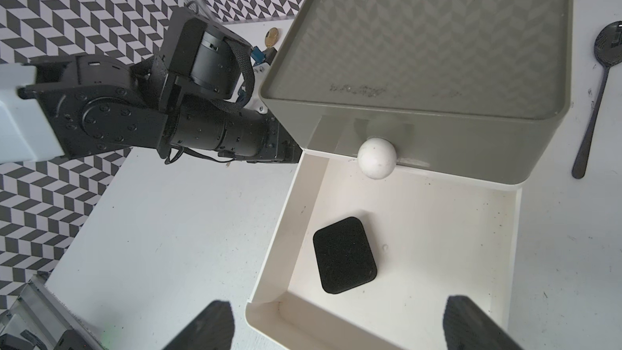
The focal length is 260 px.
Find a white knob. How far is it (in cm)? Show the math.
Position in the image: (376, 157)
Edges: (363, 172), (391, 144)
Size in pixels = √((391 − 363)² + (172 − 144)²) = 40 px
True size ≈ 2.7 cm
Distance from the camera = focal length × true size / size in pixels = 260 × 2.7 / 40 = 17.6 cm
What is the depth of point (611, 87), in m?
0.326
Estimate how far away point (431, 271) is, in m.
0.251
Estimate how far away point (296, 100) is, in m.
0.202
